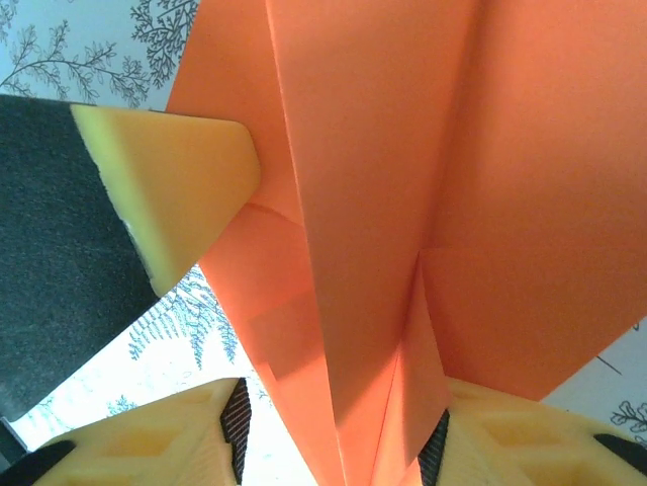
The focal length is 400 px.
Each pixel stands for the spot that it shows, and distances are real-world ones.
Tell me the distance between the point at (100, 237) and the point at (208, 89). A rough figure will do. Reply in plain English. approx 0.04 m
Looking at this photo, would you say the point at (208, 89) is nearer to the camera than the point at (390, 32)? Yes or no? no
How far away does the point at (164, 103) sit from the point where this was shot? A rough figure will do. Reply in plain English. It's 0.14 m away.
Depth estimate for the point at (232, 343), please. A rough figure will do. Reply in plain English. It's about 0.14 m away.
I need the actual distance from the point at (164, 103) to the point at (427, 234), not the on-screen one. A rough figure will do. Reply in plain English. 0.11 m or so.
